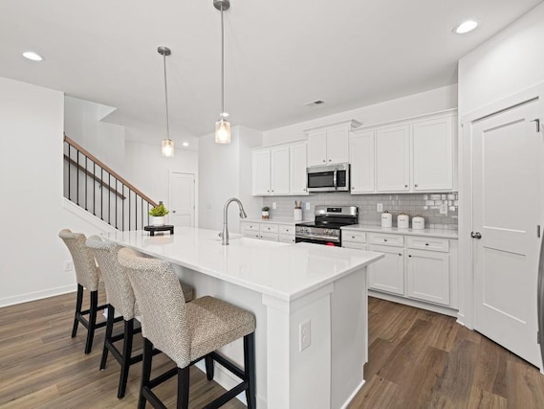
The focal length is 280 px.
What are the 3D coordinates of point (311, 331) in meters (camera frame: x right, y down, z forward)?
(0.19, 0.61, 1.33)

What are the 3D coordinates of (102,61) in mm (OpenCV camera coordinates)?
(-1763, -1485, 2875)

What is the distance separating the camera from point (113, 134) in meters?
5.35

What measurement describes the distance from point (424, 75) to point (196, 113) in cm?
327

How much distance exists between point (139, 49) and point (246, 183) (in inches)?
118

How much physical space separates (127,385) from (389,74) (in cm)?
380

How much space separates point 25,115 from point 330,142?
4.05 m

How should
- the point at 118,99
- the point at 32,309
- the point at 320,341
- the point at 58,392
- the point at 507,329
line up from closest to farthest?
the point at 320,341
the point at 58,392
the point at 507,329
the point at 32,309
the point at 118,99

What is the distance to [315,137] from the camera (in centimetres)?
441

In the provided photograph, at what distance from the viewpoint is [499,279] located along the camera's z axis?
241cm

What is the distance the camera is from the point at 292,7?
6.84ft

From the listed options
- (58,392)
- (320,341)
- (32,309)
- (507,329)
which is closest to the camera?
(320,341)

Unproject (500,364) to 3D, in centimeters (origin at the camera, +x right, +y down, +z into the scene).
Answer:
(176, 123, 211)

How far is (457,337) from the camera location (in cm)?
253

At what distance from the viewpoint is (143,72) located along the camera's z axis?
3101mm

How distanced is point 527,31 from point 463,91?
0.68 meters

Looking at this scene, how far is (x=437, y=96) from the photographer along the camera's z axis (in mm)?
3532

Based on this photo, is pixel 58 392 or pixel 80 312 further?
pixel 80 312

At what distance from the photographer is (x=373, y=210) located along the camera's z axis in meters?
4.10

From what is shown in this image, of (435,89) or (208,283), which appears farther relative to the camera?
(435,89)

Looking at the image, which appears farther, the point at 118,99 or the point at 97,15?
the point at 118,99

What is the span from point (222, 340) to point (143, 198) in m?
4.37

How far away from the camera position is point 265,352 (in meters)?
1.57
